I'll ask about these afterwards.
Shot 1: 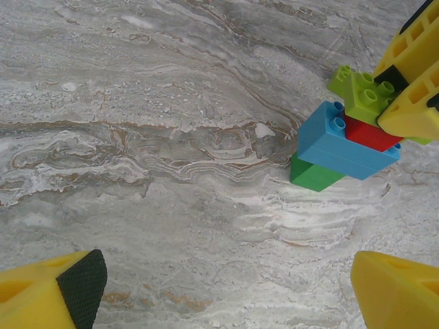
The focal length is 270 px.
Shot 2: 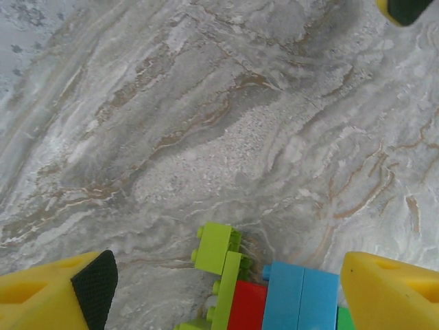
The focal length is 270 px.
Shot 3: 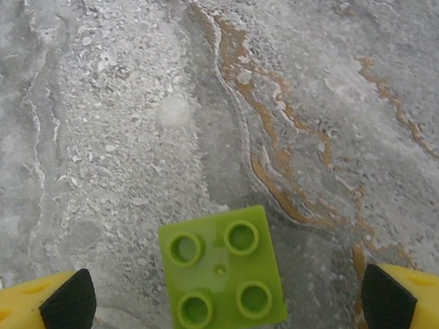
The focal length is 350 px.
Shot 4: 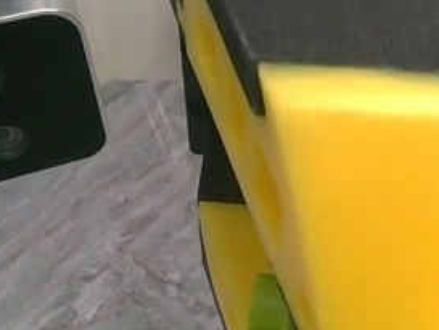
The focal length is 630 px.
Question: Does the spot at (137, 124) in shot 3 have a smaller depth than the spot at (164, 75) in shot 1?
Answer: yes

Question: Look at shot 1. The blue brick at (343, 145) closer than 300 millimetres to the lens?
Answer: yes

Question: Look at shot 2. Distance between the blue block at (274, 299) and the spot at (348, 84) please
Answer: 183 millimetres

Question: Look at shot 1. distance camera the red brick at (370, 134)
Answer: 178 millimetres

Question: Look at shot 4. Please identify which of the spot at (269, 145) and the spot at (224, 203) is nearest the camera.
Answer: the spot at (269, 145)

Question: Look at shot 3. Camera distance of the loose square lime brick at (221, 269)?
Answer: 96 millimetres

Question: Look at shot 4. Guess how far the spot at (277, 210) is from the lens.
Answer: 65 millimetres

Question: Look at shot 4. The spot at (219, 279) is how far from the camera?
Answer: 126 millimetres

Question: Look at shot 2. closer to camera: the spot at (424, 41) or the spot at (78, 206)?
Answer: the spot at (424, 41)

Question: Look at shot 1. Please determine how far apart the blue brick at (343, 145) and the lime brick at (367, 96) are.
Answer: 38 millimetres

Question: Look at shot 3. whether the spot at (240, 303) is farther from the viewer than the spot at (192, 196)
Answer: no

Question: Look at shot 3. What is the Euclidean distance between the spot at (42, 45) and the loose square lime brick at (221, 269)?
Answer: 114 millimetres

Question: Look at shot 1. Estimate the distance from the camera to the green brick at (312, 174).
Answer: 233 millimetres

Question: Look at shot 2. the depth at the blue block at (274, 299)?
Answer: 153 millimetres

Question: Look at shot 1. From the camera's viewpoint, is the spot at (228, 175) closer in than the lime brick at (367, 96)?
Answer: no

